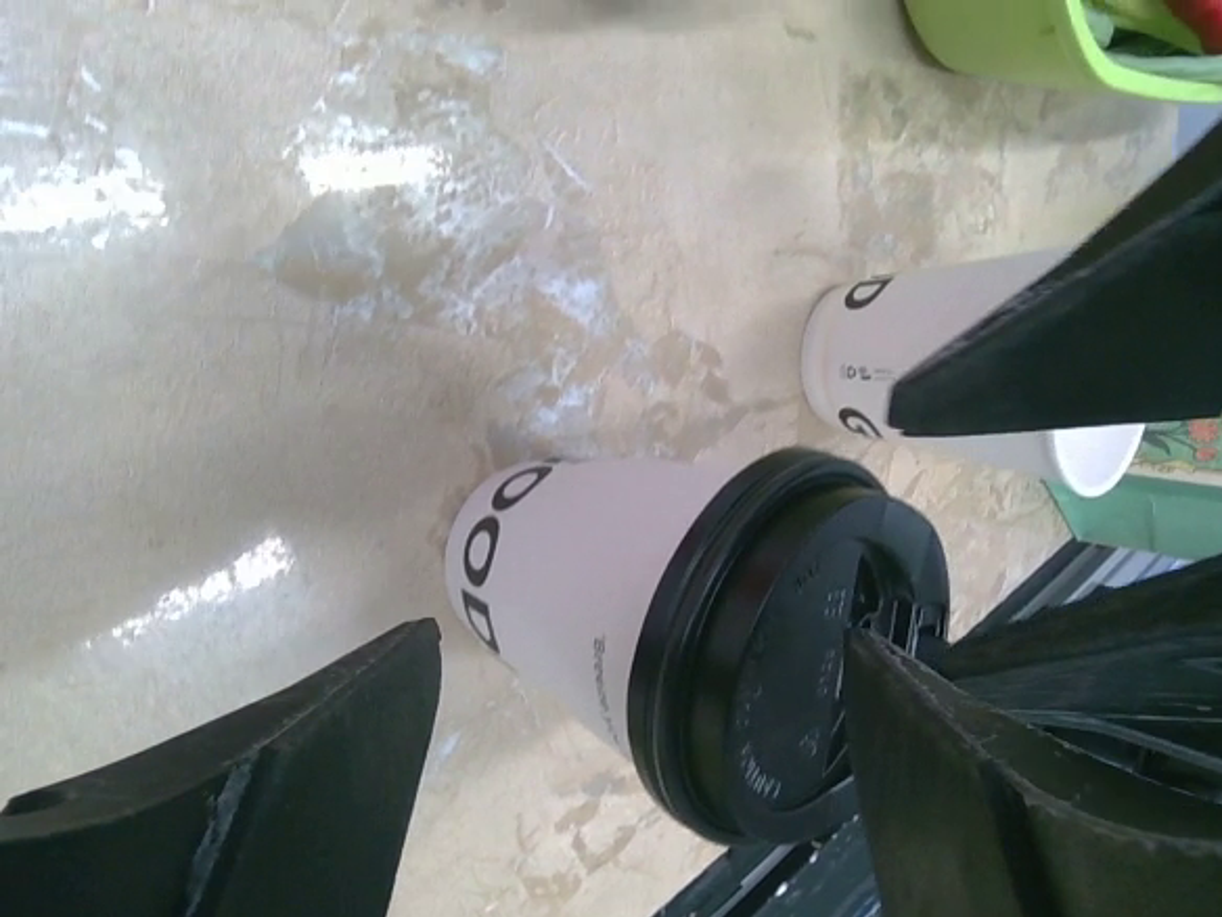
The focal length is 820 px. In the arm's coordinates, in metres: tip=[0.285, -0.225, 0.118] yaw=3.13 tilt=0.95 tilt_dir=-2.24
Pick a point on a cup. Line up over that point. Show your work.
Cup: pixel (597, 608)
Going straight down, the gripper lands at: (637, 643)
Error right in the image ≈ 0.007 m, after correcting for the viewing angle (in raw pixels, the point is left of the landing spot)
Error up in the image ≈ 0.001 m
Image right, in the arm's axes = (cos(yaw), sin(yaw)) = (cos(3.13), sin(3.13)) = (-1.000, 0.012)
Image up, in the arm's axes = (-sin(yaw), cos(yaw)) = (-0.012, -1.000)
Move = error right × image right + error up × image up = 0.007 × (-1.000, 0.012) + 0.001 × (-0.012, -1.000) = (-0.007, -0.001) m
Goal = tip + move = (0.285, -0.225) + (-0.007, -0.001) = (0.278, -0.226) m
Distance to move = √((-0.007)² + (-0.001)²) = 0.007 m
Lined up before moving (within 0.02 m)? 0.007 < 0.02, so yes
